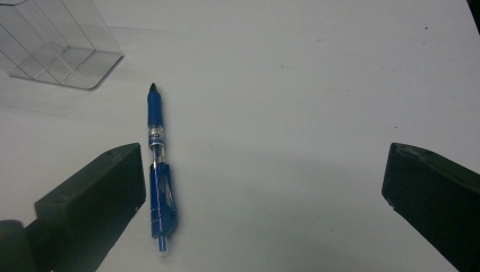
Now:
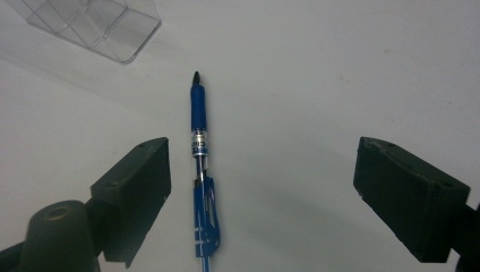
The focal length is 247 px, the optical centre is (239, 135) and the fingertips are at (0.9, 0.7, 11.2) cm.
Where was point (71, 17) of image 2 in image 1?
[49, 64]
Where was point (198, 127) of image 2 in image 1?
[153, 123]
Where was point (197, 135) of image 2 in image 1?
[152, 129]
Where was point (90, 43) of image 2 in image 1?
[61, 80]
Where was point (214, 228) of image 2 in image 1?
[171, 208]
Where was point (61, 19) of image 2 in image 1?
[40, 67]
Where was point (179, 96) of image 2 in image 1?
[140, 107]
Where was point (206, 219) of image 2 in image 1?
[161, 199]
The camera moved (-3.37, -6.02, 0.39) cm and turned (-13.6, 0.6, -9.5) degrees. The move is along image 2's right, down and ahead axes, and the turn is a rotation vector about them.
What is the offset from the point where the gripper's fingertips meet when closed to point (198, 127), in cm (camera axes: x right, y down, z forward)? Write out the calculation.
In image 1: (153, 123)
Lens distortion: small
With the camera's turn undone = (153, 123) rotated by (13.6, -0.6, 9.5) degrees = (154, 47)
Parallax in y = 47 − 127 = -80 px
Pixels from centre = 47 − 135 = -88 px
Depth = (focal length × move down − pixels from centre × move ahead) / parallax = (247 × (-6.02) − (-88) × 0.39) / (-80) = (-1486.94 − (-34.32)) / (-80) = -1452.62 / (-80) = 18.2 cm
Right of the camera = (x − centre x) × depth / focal length = (198 − 239) × 18.2 / 247 = -3.0 cm
Down from the camera = (y − centre y) × depth / focal length = (127 − 135) × 18.2 / 247 = -0.6 cm
From the fingertips = (right, down, depth) − fingertips = (-3.0, -0.6, 18.2) − (0.9, 0.7, 11.2) = (-3.9, -1.3, 7.0) cm
Between the fingers? no
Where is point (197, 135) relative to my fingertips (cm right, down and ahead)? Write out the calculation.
In image 1: (152, 129)
Lens distortion: small
With the camera's turn undone = (152, 129) rotated by (13.6, -0.6, 9.5) degrees = (153, 54)
Parallax in y = 54 − 135 = -81 px
Pixels from centre = 54 − 135 = -81 px
Depth = (focal length × move down − pixels from centre × move ahead) / parallax = (247 × (-6.02) − (-81) × 0.39) / (-81) = (-1486.94 − (-31.59)) / (-81) = -1455.35 / (-81) = 18.0 cm
Right of the camera = (x − centre x) × depth / focal length = (197 − 239) × 18.0 / 247 = -3.1 cm
Down from the camera = (y − centre y) × depth / focal length = (135 − 135) × 18.0 / 247 = 0.0 cm
From the fingertips = (right, down, depth) − fingertips = (-3.1, 0.0, 18.0) − (0.9, 0.7, 11.2) = (-4.0, -0.7, 6.8) cm
Between the fingers? no
